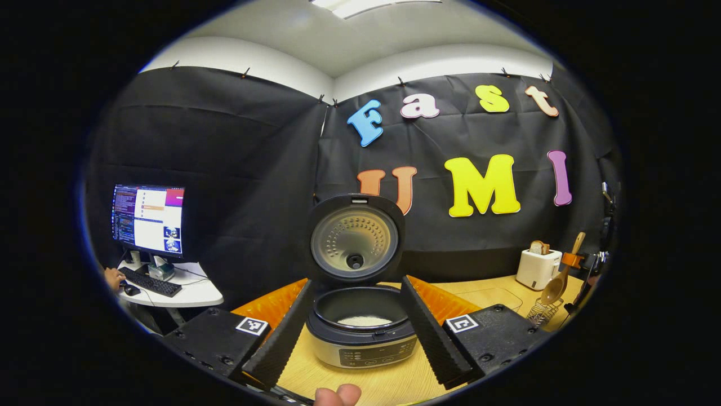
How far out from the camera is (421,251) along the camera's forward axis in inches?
28.52

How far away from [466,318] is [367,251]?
0.334 m

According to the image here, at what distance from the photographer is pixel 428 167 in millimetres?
772

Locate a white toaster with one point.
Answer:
(538,268)

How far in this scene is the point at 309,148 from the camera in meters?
1.032

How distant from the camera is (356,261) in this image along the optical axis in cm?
37.8

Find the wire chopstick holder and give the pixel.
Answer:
(541, 313)

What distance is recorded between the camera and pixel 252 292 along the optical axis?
69.7 centimetres

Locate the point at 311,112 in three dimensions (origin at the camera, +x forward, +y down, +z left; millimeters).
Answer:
(1033, -703, 319)

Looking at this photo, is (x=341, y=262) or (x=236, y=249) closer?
(x=341, y=262)

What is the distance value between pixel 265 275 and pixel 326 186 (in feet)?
2.143

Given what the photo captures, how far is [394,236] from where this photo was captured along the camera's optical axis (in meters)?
0.378

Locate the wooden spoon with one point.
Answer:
[556, 286]

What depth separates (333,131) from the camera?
3.549 ft

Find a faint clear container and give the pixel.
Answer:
(493, 296)

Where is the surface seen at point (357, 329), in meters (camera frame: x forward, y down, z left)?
(0.203, 0.209, 0.001)

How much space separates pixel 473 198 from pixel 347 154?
2.418 feet

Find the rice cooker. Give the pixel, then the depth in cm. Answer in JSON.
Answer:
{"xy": [360, 338], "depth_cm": 18.7}

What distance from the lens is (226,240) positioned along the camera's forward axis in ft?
2.157

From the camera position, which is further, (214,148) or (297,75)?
(297,75)

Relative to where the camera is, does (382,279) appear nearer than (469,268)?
Yes

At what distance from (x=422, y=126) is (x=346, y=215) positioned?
2.443 ft

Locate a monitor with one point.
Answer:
(149, 220)
